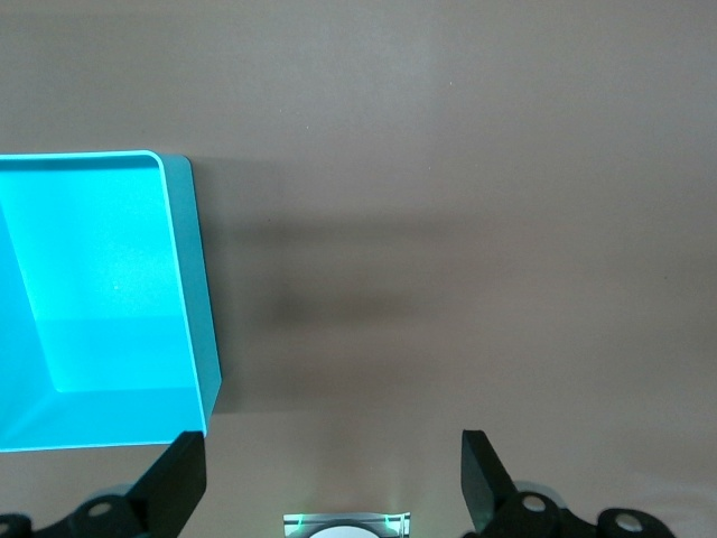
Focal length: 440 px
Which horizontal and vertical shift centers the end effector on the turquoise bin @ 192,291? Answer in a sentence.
The move is 0.18 meters left and 0.01 meters up.
